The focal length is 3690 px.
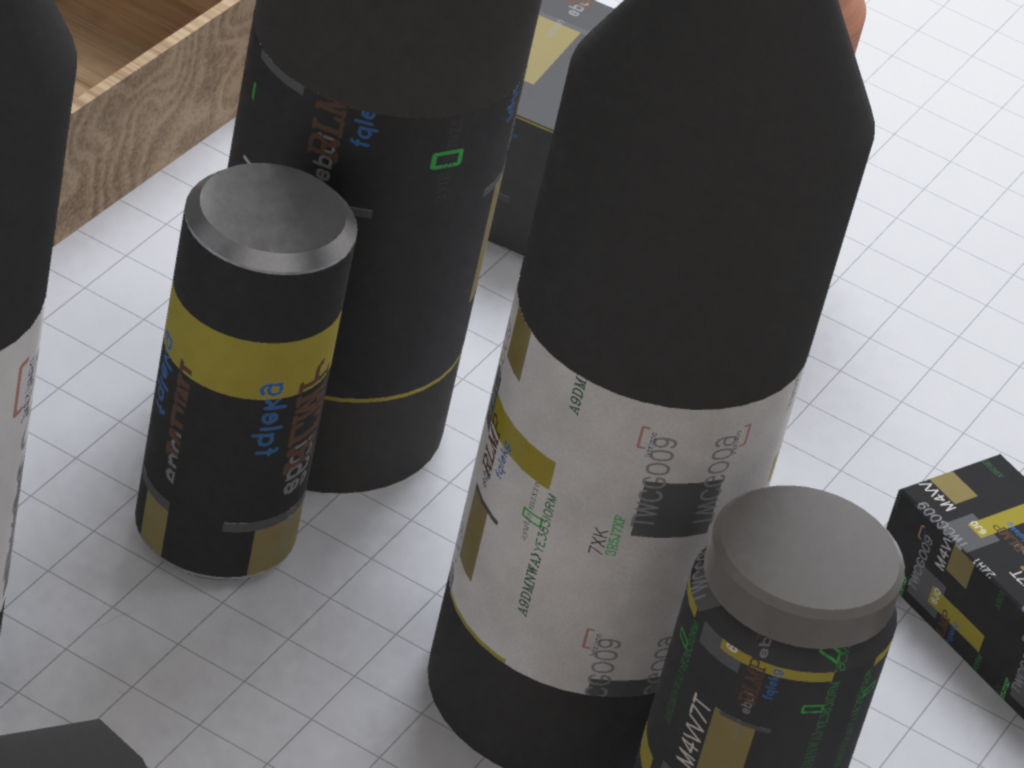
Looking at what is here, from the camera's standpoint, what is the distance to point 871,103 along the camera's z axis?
1.47 meters

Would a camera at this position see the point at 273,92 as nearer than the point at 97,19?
Yes

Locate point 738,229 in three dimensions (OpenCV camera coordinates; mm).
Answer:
(62, -42, 1010)

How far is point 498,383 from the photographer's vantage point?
1094 millimetres

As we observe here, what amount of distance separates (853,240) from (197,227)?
36.4cm

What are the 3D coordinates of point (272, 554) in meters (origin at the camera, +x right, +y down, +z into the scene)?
(-0.077, 0.055, 1.186)

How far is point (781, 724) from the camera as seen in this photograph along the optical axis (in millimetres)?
1036

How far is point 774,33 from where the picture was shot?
99.4 cm

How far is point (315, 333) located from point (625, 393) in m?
0.12

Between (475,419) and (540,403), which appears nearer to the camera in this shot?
(540,403)

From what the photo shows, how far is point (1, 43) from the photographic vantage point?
95.6 cm

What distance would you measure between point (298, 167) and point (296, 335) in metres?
0.06

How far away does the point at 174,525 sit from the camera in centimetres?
117.4

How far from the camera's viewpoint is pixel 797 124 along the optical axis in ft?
3.29

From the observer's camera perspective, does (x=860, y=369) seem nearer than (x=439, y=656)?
No

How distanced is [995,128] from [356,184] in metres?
0.41

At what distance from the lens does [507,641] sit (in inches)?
44.07
